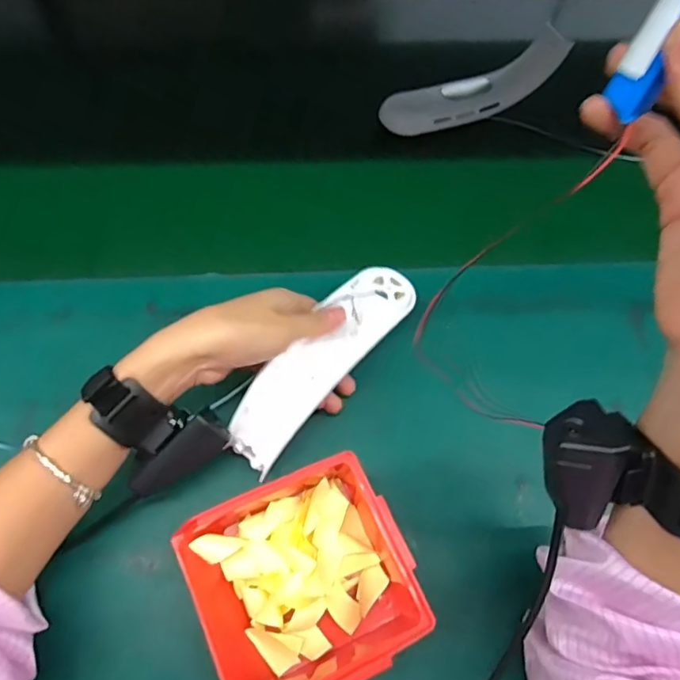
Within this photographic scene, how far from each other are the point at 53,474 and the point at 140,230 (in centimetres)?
28.8

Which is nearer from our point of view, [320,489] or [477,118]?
[320,489]

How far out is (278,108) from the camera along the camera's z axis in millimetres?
1238

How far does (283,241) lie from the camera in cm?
59.1

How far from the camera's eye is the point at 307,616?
0.348m

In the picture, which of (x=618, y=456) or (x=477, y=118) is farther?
(x=477, y=118)

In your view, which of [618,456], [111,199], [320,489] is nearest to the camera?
[618,456]

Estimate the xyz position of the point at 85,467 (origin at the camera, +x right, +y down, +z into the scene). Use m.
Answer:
(-0.154, 0.077, 0.303)

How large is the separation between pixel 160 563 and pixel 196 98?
1.034 m

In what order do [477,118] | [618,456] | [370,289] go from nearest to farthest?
[618,456]
[370,289]
[477,118]

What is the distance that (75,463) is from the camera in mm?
300

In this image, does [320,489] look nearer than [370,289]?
Yes

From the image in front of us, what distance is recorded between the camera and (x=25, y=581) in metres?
0.304

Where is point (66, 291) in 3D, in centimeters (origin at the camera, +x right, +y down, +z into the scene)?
(-23.9, -4.1, 44.3)

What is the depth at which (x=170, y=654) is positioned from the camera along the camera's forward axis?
345mm

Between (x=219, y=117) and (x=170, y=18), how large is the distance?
204mm

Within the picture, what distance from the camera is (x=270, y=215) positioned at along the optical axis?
22.63 inches

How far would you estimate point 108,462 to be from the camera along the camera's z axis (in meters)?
0.311

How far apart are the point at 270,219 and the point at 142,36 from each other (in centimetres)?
73.9

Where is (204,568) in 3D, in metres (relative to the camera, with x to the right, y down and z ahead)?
(-0.095, 0.159, 0.351)

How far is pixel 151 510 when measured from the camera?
0.378m

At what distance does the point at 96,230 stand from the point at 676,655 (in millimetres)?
535

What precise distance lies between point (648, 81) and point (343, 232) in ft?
1.371
